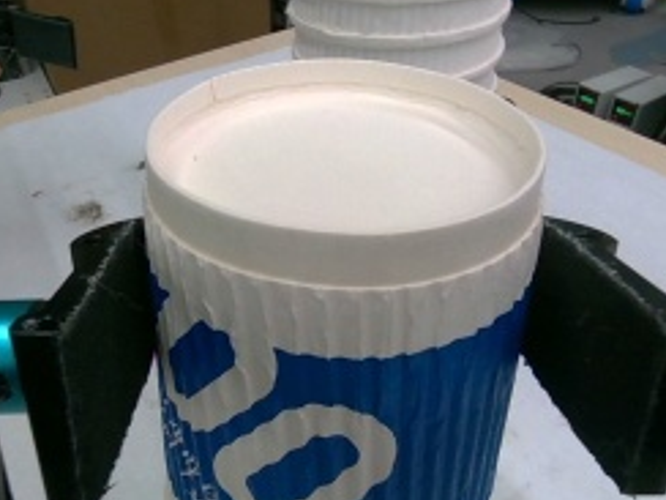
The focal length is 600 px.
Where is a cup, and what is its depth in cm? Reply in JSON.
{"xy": [342, 189], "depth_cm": 8.1}
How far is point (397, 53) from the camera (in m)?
0.188
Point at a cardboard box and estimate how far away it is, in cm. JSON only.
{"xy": [154, 12], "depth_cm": 183.7}
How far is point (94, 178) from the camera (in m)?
0.441
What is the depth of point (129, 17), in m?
1.819
